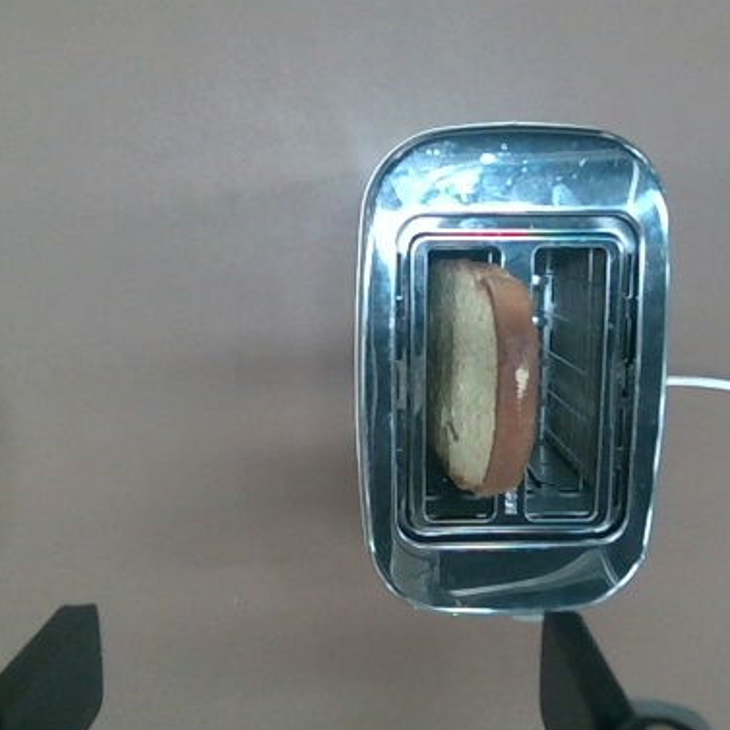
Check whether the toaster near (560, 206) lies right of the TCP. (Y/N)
Y

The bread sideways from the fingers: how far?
Right by 2.3 inches

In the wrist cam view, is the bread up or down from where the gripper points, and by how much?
Up by 1.7 inches

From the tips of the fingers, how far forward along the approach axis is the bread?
6.9 inches

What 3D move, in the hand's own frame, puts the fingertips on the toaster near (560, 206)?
Right by 3.9 inches, up by 4.2 inches and forward by 8.1 inches

